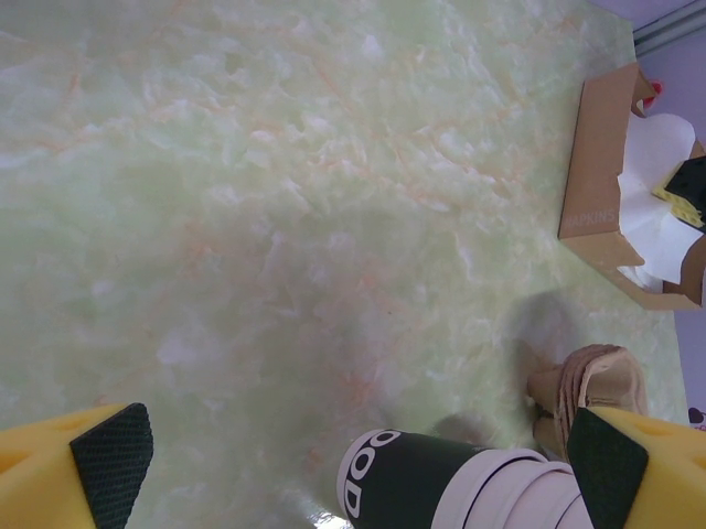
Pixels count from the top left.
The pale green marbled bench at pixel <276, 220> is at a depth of 26.4 centimetres.
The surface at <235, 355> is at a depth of 24.3 centimetres.
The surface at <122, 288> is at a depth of 21.5 centimetres.
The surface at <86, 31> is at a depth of 21.5 centimetres.
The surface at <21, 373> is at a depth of 18.9 centimetres.
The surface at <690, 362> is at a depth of 62.8 centimetres.
